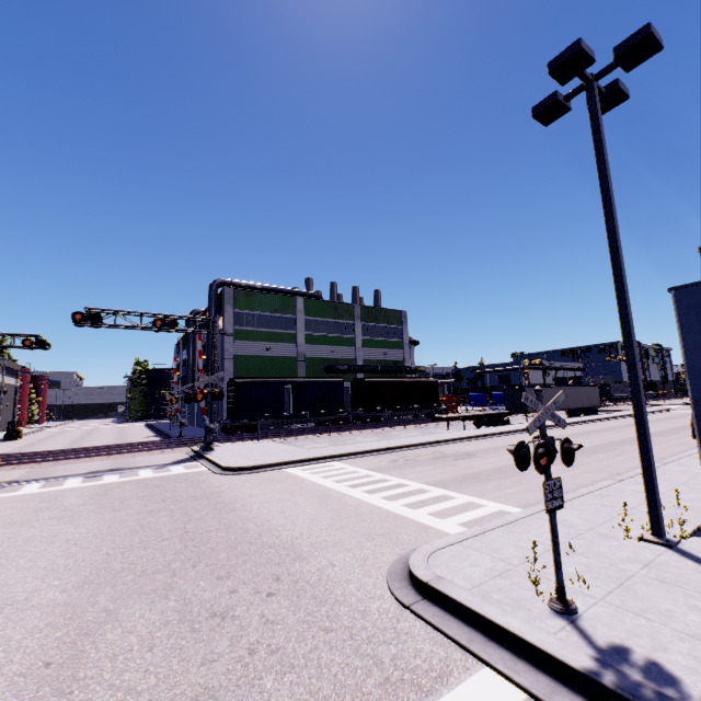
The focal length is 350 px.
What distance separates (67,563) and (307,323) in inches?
1366

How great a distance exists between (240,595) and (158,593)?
148 cm

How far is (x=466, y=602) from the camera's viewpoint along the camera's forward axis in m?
4.91

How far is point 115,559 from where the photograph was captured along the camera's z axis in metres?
7.48

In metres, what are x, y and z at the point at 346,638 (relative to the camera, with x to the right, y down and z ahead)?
(-0.05, 3.87, 4.72)

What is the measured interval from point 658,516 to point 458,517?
4132 millimetres

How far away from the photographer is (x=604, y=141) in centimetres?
778

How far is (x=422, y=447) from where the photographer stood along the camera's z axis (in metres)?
21.7

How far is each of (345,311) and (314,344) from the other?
629 centimetres

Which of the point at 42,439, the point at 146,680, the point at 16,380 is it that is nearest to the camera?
the point at 146,680

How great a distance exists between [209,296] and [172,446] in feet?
56.9

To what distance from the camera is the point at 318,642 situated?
4.66 meters

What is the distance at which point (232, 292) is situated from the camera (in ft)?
120

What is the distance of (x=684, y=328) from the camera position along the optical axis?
23.2 feet

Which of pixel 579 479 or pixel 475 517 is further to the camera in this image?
pixel 579 479

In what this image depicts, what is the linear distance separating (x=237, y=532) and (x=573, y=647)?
23.8ft

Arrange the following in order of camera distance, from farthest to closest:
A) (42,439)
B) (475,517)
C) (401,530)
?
(42,439)
(475,517)
(401,530)

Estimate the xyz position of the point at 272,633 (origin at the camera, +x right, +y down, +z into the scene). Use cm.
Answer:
(-109, 393, 487)

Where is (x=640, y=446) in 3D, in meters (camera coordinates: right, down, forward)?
(5.74, 1.90, 6.94)

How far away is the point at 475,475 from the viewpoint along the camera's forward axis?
13789mm

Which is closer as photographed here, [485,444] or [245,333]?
[485,444]

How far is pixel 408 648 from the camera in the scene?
447 cm

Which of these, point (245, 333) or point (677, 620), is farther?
point (245, 333)
